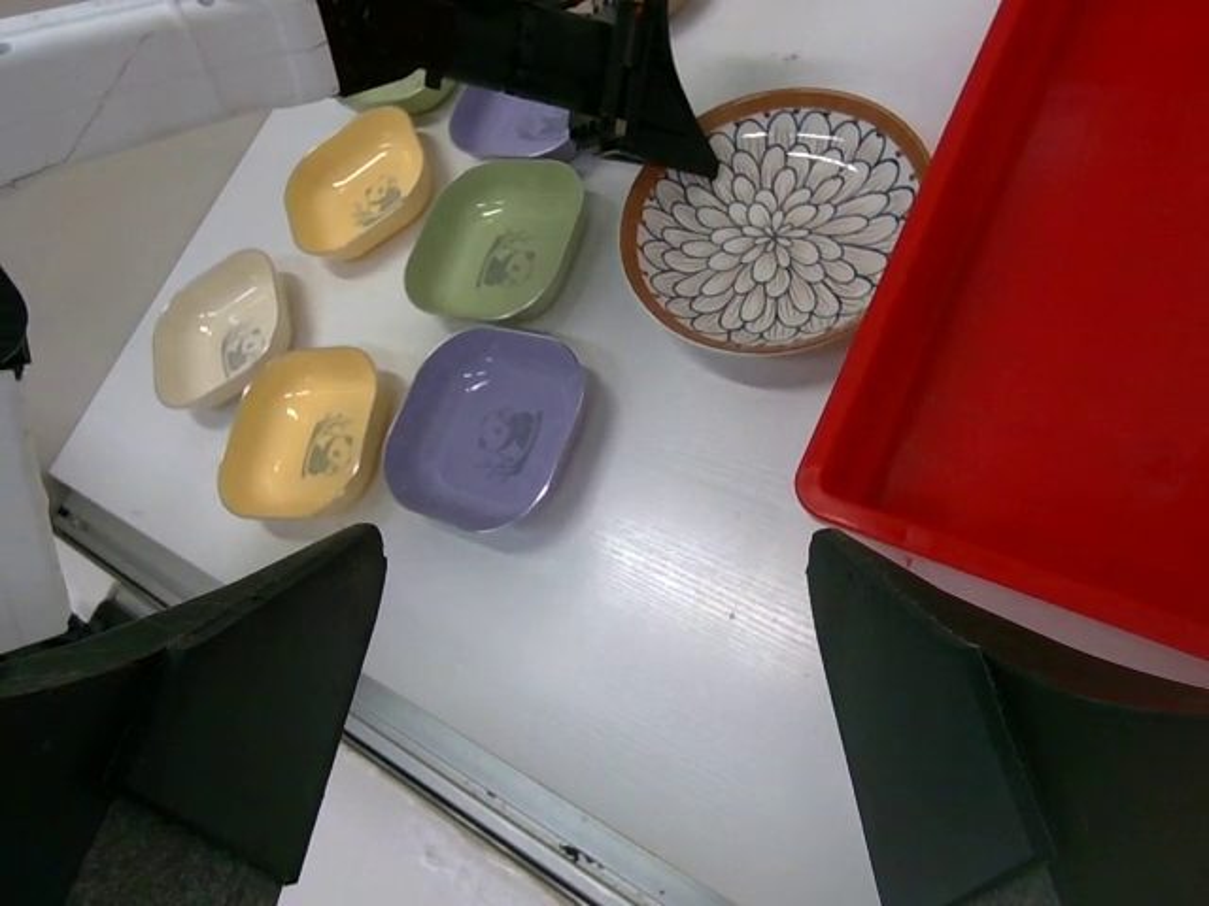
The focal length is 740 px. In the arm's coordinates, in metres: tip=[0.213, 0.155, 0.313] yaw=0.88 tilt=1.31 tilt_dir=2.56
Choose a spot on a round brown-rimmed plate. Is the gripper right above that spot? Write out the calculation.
Round brown-rimmed plate: at (762, 259)
Spot straight below the gripper: (822, 690)
Error right in the picture ≈ -0.009 m
Error up in the picture ≈ 0.279 m
Picture right, in the arm's axes = (cos(yaw), sin(yaw)) = (cos(0.88), sin(0.88)) = (0.637, 0.771)
Picture up, in the arm's axes = (-sin(yaw), cos(yaw)) = (-0.771, 0.637)
Move = error right × picture right + error up × picture up = -0.009 × (0.637, 0.771) + 0.279 × (-0.771, 0.637) = (-0.221, 0.171) m
New position = tip + move = (0.213, 0.155) + (-0.221, 0.171) = (-0.008, 0.326) m
Length of the move = √((-0.221)² + 0.171²) = 0.279 m
Lined up (within 0.02 m)? 0.279 ≥ 0.02, so no
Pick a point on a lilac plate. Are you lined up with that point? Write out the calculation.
Lilac plate: at (484, 425)
Spot straight below the gripper: (822, 690)
Error right in the picture ≈ -0.223 m
Error up in the picture ≈ 0.193 m
Picture right, in the arm's axes = (cos(yaw), sin(yaw)) = (cos(0.88), sin(0.88)) = (0.637, 0.771)
Picture up, in the arm's axes = (-sin(yaw), cos(yaw)) = (-0.771, 0.637)
Move = error right × picture right + error up × picture up = -0.223 × (0.637, 0.771) + 0.193 × (-0.771, 0.637) = (-0.291, -0.049) m
New position = tip + move = (0.213, 0.155) + (-0.291, -0.049) = (-0.078, 0.106) m
Length of the move = √((-0.291)² + (-0.049)²) = 0.295 m
Lined up (within 0.02 m)? 0.295 ≥ 0.02, so no
